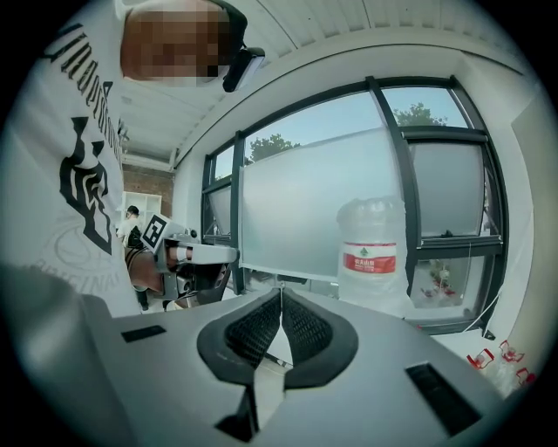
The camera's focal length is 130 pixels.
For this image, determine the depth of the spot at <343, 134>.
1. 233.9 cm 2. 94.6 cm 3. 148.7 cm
2.

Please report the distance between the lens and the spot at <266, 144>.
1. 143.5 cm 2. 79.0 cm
1.

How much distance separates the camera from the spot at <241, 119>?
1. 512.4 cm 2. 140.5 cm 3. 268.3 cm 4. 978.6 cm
2.

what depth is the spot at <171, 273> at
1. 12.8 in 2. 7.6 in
2.

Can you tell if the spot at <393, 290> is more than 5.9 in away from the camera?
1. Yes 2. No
1.

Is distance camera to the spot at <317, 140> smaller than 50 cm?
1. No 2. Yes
1.

